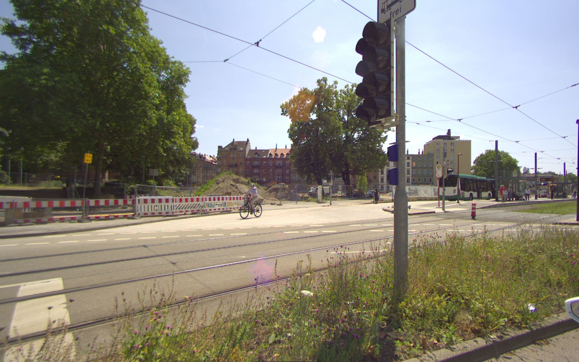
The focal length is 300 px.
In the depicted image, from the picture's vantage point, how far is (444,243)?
19.0 feet

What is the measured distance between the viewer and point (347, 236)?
9124 millimetres

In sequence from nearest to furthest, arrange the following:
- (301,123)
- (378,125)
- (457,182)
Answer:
(378,125) → (457,182) → (301,123)

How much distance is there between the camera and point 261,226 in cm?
1142

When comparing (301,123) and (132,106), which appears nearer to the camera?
(132,106)

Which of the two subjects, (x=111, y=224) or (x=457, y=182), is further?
(x=457, y=182)

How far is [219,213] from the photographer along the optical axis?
1908 cm

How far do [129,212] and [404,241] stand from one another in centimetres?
1614

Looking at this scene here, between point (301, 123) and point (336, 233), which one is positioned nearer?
point (336, 233)

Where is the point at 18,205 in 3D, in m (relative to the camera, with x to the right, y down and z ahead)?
(-11.66, 0.93, 12.69)

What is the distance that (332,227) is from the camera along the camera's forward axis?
11038mm

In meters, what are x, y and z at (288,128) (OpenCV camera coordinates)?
(-0.60, -10.55, 59.30)

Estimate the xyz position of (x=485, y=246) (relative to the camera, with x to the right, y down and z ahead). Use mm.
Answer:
(4292, 1353, 6592)

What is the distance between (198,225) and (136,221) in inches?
152

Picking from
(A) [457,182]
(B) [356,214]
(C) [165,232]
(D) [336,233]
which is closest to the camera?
(D) [336,233]

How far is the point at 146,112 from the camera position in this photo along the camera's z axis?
26.0 m

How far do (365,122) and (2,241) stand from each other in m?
10.4

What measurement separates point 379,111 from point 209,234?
7.34m

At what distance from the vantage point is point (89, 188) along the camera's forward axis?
100 ft

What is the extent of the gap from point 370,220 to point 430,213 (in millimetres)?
5950

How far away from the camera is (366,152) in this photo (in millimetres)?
53766

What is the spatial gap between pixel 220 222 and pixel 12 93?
20033 mm

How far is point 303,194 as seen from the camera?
41.9 m
